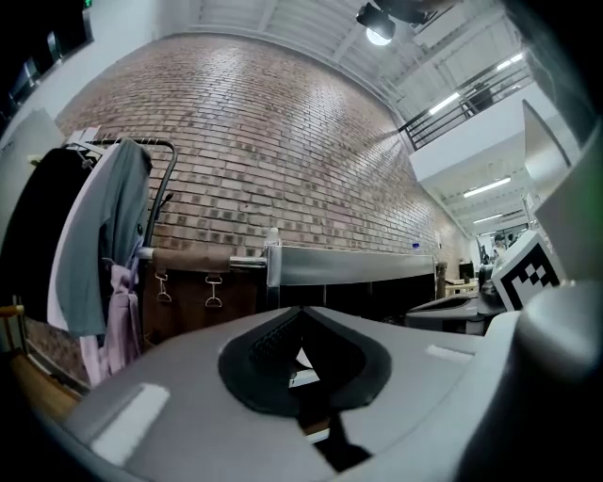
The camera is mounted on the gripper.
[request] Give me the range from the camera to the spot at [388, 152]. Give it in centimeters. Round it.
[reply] 172
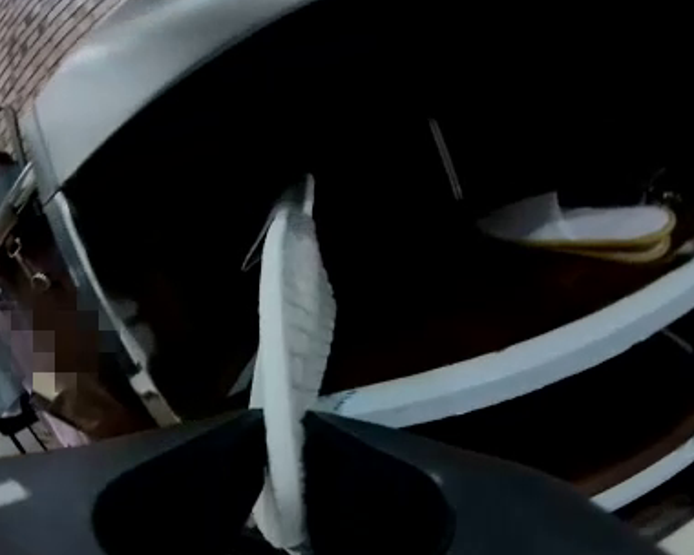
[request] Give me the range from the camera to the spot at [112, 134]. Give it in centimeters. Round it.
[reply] 11
